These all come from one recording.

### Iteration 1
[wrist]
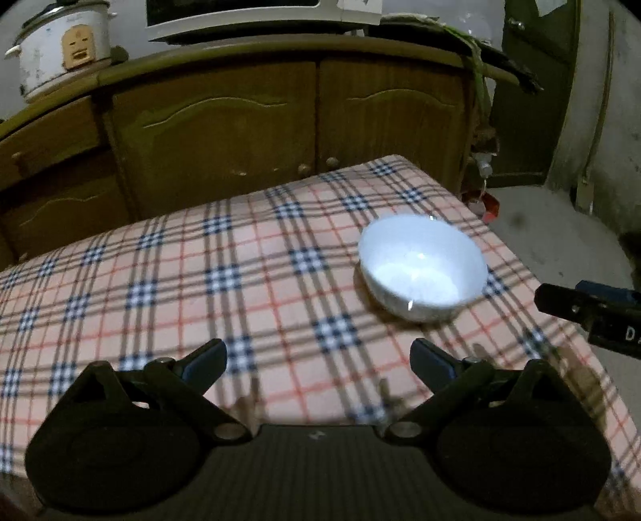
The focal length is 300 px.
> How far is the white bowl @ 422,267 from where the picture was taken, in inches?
The depth of the white bowl @ 422,267 is 12.6 in.

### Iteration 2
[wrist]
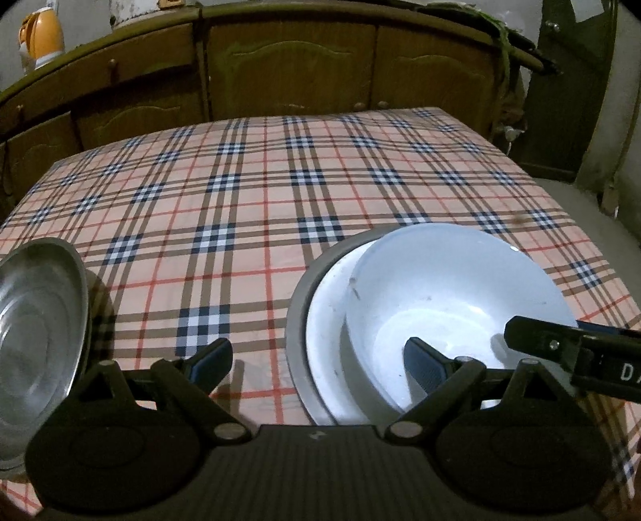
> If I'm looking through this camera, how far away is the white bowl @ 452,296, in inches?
Along the camera's viewing axis, the white bowl @ 452,296 is 6.5 in out.
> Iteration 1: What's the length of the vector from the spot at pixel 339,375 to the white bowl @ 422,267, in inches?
Between the spot at pixel 339,375 and the white bowl @ 422,267, the distance is 6.0 in.
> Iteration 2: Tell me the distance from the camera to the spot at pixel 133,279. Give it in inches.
In camera coordinates, the spot at pixel 133,279 has a depth of 8.9 in.
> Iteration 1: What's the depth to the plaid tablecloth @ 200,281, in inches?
The depth of the plaid tablecloth @ 200,281 is 12.5 in.
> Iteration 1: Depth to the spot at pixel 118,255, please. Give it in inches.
The camera sees the spot at pixel 118,255 at a depth of 13.6 in.
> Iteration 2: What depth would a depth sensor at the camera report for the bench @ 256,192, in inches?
The range from the camera to the bench @ 256,192 is 12.5 in.
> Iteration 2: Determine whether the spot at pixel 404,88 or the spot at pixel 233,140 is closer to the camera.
For the spot at pixel 404,88 versus the spot at pixel 233,140, closer to the camera is the spot at pixel 233,140.
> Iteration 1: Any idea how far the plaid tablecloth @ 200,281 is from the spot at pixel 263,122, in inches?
The segment joining the plaid tablecloth @ 200,281 and the spot at pixel 263,122 has a length of 12.6 in.
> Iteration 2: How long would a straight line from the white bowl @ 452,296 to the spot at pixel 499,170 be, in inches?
Straight-line distance, the white bowl @ 452,296 to the spot at pixel 499,170: 14.2 in.
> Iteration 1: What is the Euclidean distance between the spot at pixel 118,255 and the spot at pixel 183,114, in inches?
The actual distance between the spot at pixel 118,255 and the spot at pixel 183,114 is close to 10.4 in.
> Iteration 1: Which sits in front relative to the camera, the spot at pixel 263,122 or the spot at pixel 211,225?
Between the spot at pixel 211,225 and the spot at pixel 263,122, the nearer to the camera turns out to be the spot at pixel 211,225.
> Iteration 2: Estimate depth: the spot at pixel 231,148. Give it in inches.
Relative to the camera, the spot at pixel 231,148 sits at a depth of 15.6 in.
